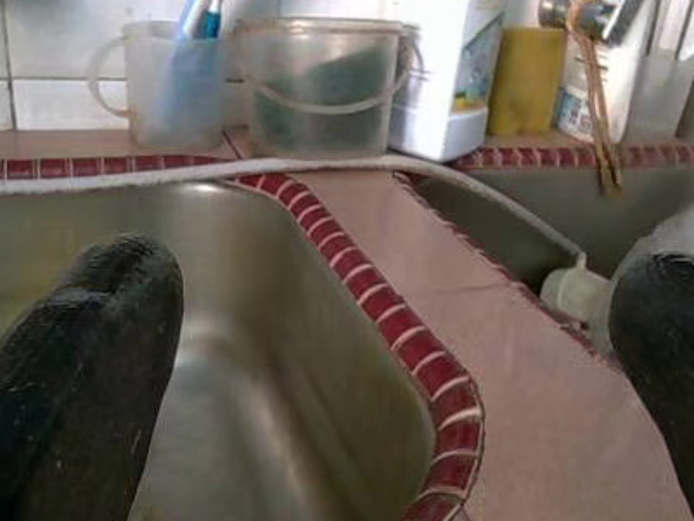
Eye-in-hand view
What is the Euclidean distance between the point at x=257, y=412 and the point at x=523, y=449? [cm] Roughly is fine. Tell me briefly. 26 centimeters
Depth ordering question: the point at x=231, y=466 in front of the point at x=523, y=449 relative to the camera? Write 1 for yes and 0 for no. 0
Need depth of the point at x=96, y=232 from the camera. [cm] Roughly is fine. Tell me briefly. The depth is 46 centimeters.
